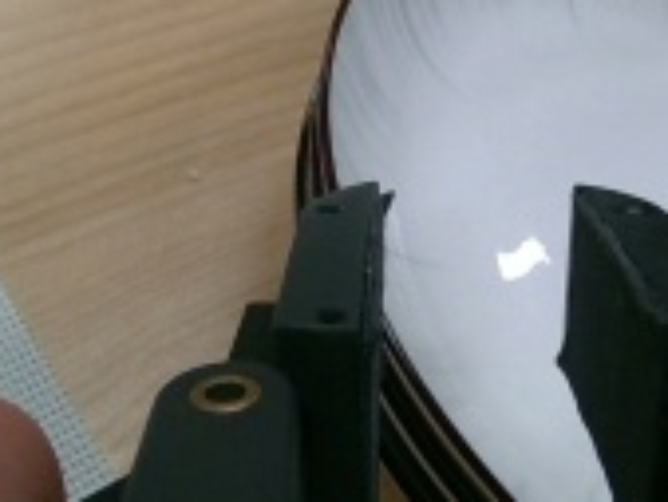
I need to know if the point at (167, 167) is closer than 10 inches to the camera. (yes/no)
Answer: Yes.
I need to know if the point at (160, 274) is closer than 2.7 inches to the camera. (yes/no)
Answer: No.
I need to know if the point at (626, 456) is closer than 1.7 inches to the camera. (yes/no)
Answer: No.
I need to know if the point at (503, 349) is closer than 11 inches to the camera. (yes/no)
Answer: Yes.
